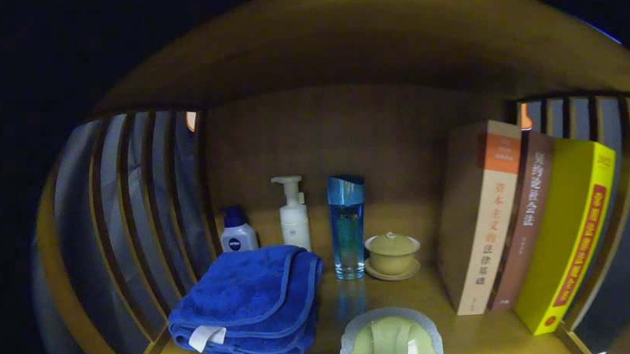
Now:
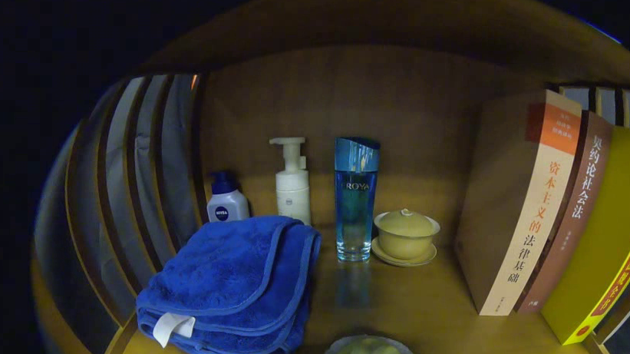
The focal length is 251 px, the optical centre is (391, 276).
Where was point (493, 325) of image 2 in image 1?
[472, 323]
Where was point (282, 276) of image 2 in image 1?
[295, 292]
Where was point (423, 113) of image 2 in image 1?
[397, 147]
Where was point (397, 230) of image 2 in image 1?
[384, 251]
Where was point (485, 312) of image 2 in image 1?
[462, 312]
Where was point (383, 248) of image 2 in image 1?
[374, 267]
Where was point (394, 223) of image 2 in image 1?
[381, 245]
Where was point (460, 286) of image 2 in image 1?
[441, 293]
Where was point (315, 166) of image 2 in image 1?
[312, 200]
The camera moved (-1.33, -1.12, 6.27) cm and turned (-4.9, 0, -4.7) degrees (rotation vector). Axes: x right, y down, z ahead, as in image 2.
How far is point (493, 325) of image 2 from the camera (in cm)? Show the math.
In image 1: (472, 323)
Lens distortion: too large to triangulate
Depth ≈ 25.5 cm
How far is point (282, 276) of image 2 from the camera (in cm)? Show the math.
In image 1: (295, 292)
Lens distortion: too large to triangulate
Depth ≈ 19.9 cm
